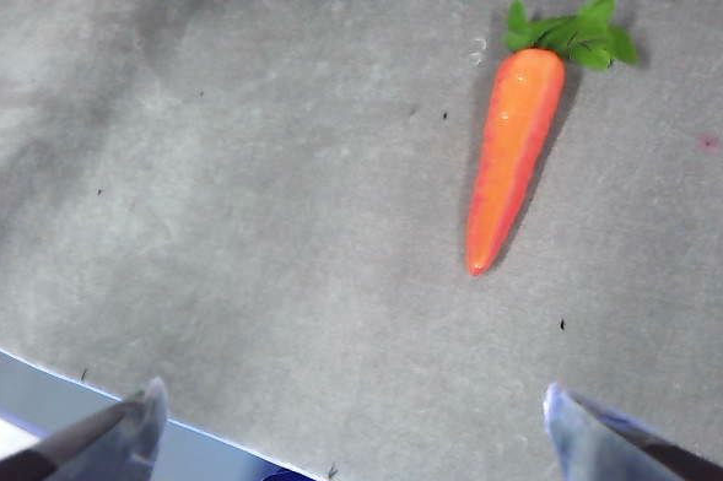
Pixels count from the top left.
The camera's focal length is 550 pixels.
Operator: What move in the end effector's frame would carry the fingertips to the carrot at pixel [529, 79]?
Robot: It's 0.100 m to the right, 0.071 m up and 0.234 m forward.
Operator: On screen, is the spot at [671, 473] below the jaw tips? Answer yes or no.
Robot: Yes.
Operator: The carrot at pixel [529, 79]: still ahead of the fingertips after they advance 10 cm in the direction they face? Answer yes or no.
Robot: Yes
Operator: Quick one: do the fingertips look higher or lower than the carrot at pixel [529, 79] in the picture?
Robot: In the picture, the fingertips appear lower than the carrot at pixel [529, 79].
